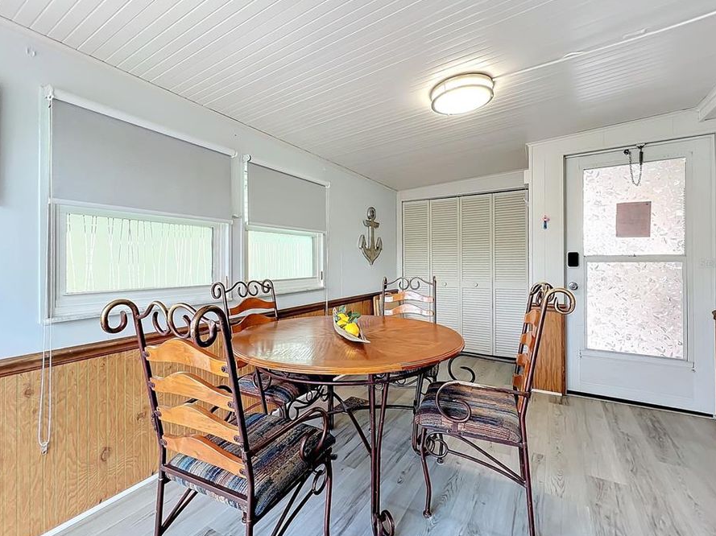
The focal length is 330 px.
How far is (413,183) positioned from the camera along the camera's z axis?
4564 mm

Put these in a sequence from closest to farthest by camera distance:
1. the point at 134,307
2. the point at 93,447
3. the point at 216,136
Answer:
the point at 134,307, the point at 93,447, the point at 216,136

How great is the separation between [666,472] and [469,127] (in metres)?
2.61

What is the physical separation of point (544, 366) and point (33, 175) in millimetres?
3858

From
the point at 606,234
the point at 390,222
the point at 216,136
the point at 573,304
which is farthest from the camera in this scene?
the point at 390,222

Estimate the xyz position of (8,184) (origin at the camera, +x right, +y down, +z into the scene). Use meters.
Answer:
(-1.55, -0.37, 1.46)

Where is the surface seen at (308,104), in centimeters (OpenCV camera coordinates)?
(-35, -116, 232)

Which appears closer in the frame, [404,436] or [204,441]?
[204,441]

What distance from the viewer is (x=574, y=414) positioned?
8.75 ft

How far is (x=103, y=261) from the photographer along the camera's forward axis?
1.85 metres

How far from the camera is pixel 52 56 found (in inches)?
63.2

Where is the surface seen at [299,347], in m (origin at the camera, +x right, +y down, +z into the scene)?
(-0.28, 0.38, 1.58)

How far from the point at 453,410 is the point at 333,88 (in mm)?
2016

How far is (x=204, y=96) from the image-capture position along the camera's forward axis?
7.06 ft

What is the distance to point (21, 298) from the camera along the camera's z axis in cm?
150

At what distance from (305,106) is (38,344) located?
2043mm

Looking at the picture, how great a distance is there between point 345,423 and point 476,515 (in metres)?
1.20

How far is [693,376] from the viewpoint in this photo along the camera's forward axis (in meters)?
2.60

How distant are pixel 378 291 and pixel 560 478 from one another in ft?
9.51

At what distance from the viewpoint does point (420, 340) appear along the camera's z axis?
68.1 inches

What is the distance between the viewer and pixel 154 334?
1.96m

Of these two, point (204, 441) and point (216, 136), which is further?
point (216, 136)
